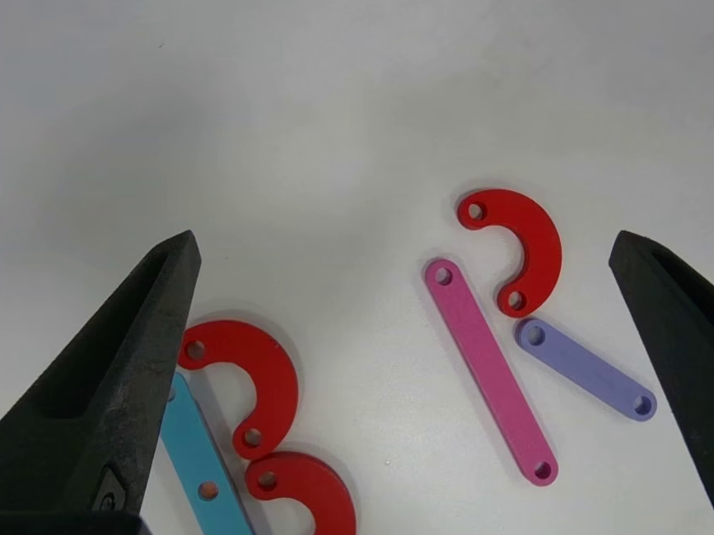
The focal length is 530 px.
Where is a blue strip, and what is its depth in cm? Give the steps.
Pixel: (184, 430)
Edges: (180, 481), (221, 463)
Size in the image = √((221 − 180)² + (481 − 463)²) = 45 px
Physical size ≈ 2.0 cm
Depth = focal length × physical size ÷ size in the image = 530 × 2.0 ÷ 45 = 23.6 cm
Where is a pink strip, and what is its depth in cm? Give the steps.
Pixel: (444, 281)
Edges: (434, 260), (548, 484)
Size in the image = √((548 − 434)² + (484 − 260)²) = 251 px
Physical size ≈ 13.2 cm
Depth = focal length × physical size ÷ size in the image = 530 × 13.2 ÷ 251 = 27.9 cm
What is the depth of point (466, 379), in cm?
27.7
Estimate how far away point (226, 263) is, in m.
0.263
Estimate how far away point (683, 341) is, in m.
0.095
